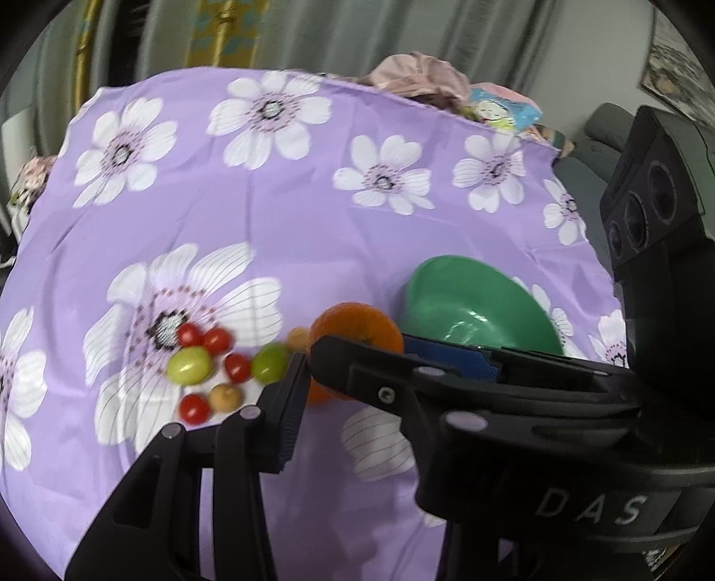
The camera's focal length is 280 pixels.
**Question:** From where the camera stands, is point <404, 96> or point <456, 188> closer?
**Answer:** point <404, 96>

**Question:** Depth to the colourful package seen at <501, 110>, please. No need to be exact.
**Answer:** 21 inches

**Question:** Which is the far one, point <540, 181> or point <175, 367>?
**Answer:** point <540, 181>

**Question:** Find the depth of point <357, 145>. No need to be exact.
**Answer:** 21 inches

**Question:** What's the camera depth reading for point <580, 313>? No need to be exact.
**Answer:** 20 inches

**Question:** Checking: how far is point <376, 171> from my camera right now? No need to be exact.
**Answer:** 23 inches

